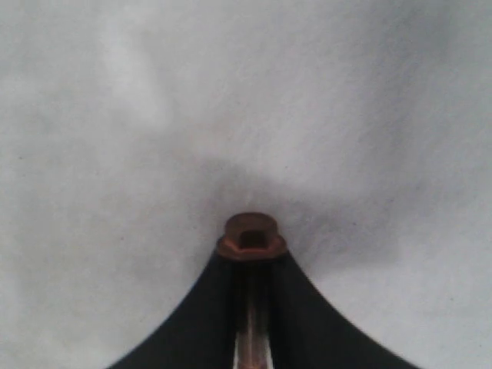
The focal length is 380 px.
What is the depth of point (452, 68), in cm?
11.9
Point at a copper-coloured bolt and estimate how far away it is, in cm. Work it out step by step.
Pixel: (251, 238)
Endpoints: (220, 239), (278, 234)
Size in the image = sqrt((278 - 220)^2 + (239 - 234)^2) = 58 px
True size: about 1.8 cm
Depth = focal length * true size / size in the image = 380 * 1.8 / 58 = 11.8 cm
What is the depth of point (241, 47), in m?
0.11
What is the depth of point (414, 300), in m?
0.13
